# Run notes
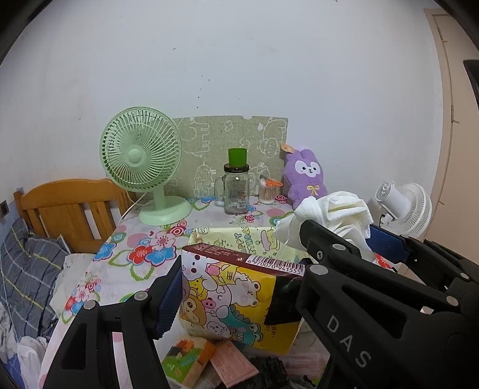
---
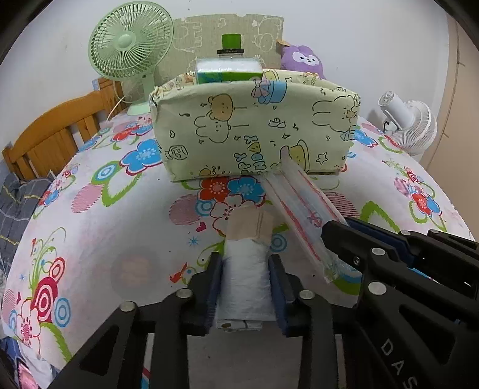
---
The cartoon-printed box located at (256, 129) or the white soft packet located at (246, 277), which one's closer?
the white soft packet
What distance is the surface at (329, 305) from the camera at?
6.1 centimeters
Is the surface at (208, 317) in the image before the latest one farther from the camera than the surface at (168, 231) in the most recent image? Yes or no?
no
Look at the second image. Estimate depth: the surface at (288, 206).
14.4 centimeters
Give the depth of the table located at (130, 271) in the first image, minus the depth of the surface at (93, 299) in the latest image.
22.7 centimeters
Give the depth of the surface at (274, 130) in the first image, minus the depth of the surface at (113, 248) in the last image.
47.9 centimeters
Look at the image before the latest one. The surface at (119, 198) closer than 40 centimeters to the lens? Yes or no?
no
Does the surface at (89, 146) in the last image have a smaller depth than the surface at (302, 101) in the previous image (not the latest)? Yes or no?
yes
